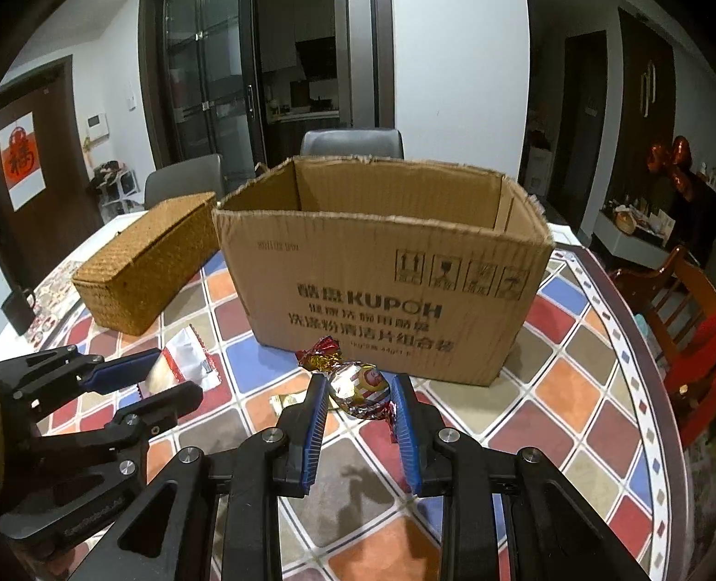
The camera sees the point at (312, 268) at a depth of nineteen centimetres.
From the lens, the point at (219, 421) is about twenty-one centimetres away.
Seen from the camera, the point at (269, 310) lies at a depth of twenty-three centimetres.
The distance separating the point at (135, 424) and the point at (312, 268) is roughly fourteen centimetres.
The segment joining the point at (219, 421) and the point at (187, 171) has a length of eighty-five centimetres.
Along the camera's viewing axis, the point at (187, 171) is seventy-four centimetres out.
